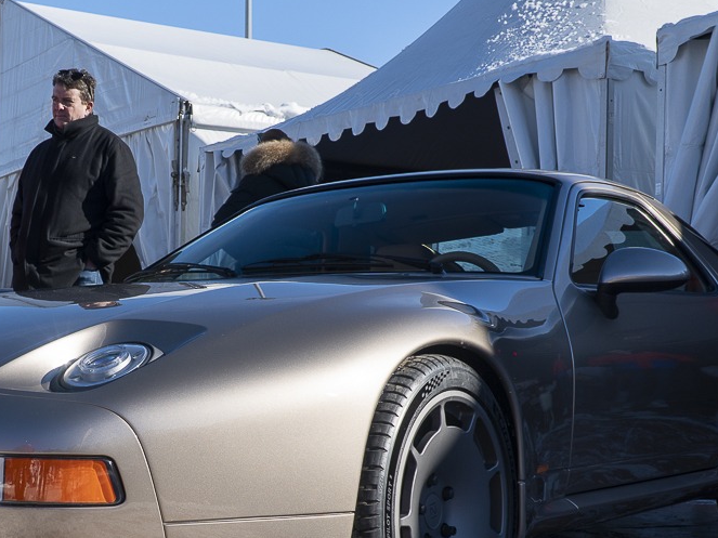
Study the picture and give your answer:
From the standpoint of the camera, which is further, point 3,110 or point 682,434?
point 3,110

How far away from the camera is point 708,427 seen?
3468 mm

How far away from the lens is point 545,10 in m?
8.34

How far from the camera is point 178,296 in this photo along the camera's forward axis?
250 cm

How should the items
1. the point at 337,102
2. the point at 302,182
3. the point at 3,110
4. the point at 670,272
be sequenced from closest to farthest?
1. the point at 670,272
2. the point at 302,182
3. the point at 337,102
4. the point at 3,110

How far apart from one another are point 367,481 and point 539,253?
106 cm

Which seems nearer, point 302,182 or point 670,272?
point 670,272

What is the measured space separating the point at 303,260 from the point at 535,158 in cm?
400

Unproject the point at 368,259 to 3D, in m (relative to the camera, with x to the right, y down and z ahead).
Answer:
(0.02, -0.02, 3.02)

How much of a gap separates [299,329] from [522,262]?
3.15ft

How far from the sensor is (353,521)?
2.17m

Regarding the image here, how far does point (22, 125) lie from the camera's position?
13.2 meters

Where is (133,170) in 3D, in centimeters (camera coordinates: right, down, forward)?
(-87, -38, 450)

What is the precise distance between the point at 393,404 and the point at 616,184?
5.33ft

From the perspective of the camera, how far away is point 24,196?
15.2 ft

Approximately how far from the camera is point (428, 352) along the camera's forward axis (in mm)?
2452

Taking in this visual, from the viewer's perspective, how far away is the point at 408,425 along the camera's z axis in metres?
2.29

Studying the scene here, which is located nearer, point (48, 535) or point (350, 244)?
point (48, 535)

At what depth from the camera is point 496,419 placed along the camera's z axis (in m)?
2.59

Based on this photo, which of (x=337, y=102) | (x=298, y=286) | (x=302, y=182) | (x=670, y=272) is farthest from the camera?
(x=337, y=102)

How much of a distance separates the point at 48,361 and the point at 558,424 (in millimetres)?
1260

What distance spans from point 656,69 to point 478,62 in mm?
1604

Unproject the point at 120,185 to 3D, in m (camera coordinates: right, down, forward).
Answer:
(-0.91, -0.32, 4.45)
